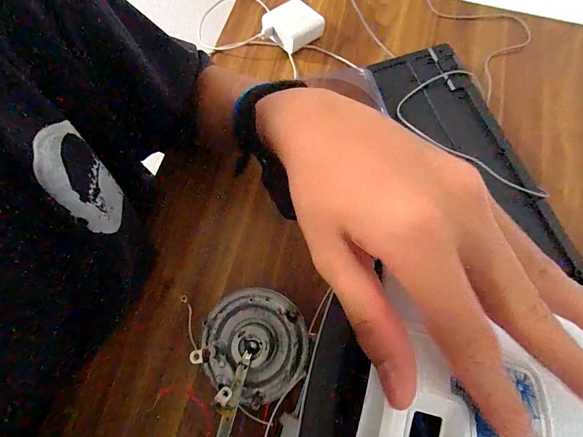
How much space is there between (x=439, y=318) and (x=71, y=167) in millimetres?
245

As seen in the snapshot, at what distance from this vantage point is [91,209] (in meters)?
0.234

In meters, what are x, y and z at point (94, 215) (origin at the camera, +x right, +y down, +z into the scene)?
(-0.151, -0.002, 0.238)

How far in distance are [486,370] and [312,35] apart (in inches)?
18.37

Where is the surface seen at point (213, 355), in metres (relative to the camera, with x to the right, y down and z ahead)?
(-0.079, 0.138, 0.313)

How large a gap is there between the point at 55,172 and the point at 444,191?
0.235m

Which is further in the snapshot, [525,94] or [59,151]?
[525,94]

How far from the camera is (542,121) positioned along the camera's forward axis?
44.3 cm

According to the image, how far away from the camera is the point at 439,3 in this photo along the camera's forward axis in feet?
1.638

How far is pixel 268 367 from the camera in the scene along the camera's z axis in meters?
0.319

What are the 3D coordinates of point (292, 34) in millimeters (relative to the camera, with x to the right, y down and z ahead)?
(1, -258, 436)

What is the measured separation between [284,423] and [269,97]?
0.292 metres

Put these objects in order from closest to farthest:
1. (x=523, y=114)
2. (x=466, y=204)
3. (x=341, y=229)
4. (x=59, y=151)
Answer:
1. (x=466, y=204)
2. (x=341, y=229)
3. (x=59, y=151)
4. (x=523, y=114)

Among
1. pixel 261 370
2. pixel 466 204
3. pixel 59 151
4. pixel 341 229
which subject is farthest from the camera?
pixel 261 370

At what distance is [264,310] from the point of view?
1.093 feet

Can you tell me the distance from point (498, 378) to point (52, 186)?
0.266 metres

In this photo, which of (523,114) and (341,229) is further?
(523,114)

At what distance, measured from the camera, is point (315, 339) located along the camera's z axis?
0.331 metres

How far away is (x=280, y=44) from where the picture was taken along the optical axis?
18.13 inches

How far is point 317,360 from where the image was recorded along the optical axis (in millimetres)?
324

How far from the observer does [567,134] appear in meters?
0.428

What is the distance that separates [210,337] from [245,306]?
0.150 ft

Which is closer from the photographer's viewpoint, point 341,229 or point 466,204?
point 466,204
